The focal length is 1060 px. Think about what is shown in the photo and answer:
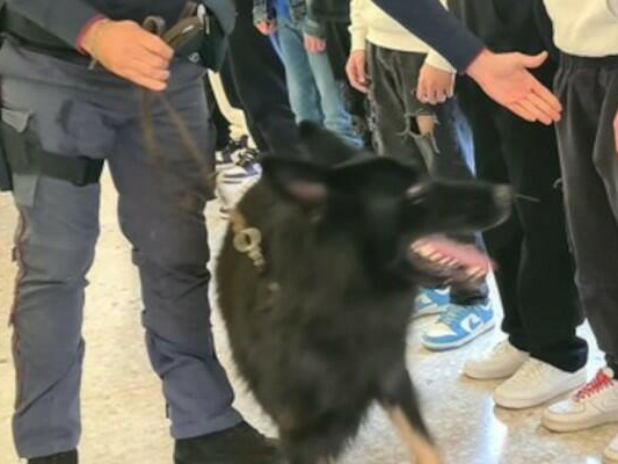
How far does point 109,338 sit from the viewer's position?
272 centimetres

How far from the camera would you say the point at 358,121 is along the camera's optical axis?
285cm

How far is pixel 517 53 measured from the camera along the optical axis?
1848mm

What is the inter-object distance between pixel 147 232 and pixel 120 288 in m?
1.23

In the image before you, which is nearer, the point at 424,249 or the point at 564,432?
the point at 424,249

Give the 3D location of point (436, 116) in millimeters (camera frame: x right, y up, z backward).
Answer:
(275, 249, -2270)

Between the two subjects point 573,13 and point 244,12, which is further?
point 244,12

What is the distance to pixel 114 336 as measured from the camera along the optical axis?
2726 mm

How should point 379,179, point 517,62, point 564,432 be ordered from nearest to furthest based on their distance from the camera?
point 379,179
point 517,62
point 564,432

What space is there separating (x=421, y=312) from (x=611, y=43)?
1109 millimetres

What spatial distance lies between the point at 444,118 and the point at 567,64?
1.55 ft

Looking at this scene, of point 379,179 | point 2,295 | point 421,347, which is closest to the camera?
point 379,179

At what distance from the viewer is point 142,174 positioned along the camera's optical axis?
1.82 m

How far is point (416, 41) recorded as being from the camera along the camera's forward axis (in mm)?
2259

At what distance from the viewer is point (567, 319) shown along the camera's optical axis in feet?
7.08

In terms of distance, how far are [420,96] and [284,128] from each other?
133 cm

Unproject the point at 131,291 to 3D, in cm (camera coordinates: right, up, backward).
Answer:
(-50, -17, -301)

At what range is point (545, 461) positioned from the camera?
1.99m

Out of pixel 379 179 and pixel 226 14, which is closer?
pixel 379 179

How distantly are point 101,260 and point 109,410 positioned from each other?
0.99 meters

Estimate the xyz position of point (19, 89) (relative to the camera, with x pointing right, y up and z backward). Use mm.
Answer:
(-470, 231, -1746)

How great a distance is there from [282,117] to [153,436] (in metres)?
1.55

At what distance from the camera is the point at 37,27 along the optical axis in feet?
5.52
